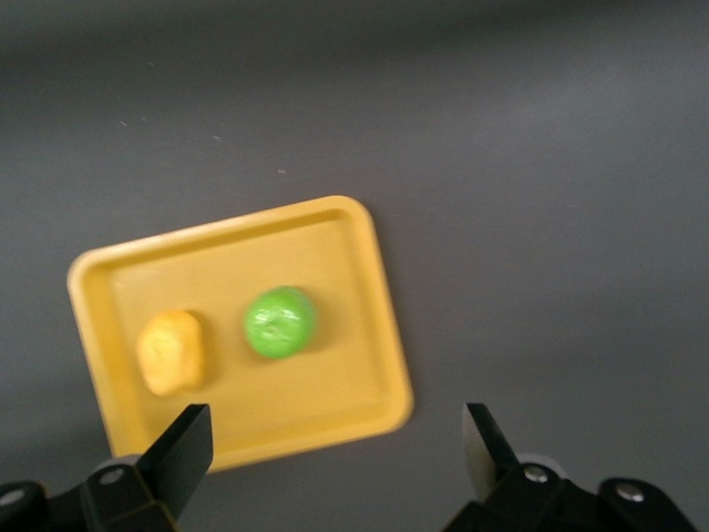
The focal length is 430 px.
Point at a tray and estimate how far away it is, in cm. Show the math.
Location: (332, 388)
Opposite edges: (91, 375), (392, 306)
Size in the image = √((392 − 91)² + (375 − 306)²) = 309 px
True size ≈ 33.2 cm
Distance from the camera = focal length × true size ÷ size in the image = 430 × 33.2 ÷ 309 = 46.2 cm
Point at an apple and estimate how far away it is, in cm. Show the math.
Location: (279, 321)
Opposite edges: (254, 349), (307, 296)
Size in the image = √((307 − 254)² + (349 − 296)²) = 75 px
True size ≈ 7.8 cm
Distance from the camera = focal length × true size ÷ size in the image = 430 × 7.8 ÷ 75 = 44.7 cm
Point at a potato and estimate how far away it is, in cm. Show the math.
Location: (172, 351)
Opposite edges: (163, 311), (177, 392)
Size in the image = √((177 − 163)² + (392 − 311)²) = 82 px
True size ≈ 8.6 cm
Distance from the camera = focal length × true size ÷ size in the image = 430 × 8.6 ÷ 82 = 45.1 cm
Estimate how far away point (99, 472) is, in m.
0.107
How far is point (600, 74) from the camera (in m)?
0.478
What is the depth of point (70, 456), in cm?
49.9
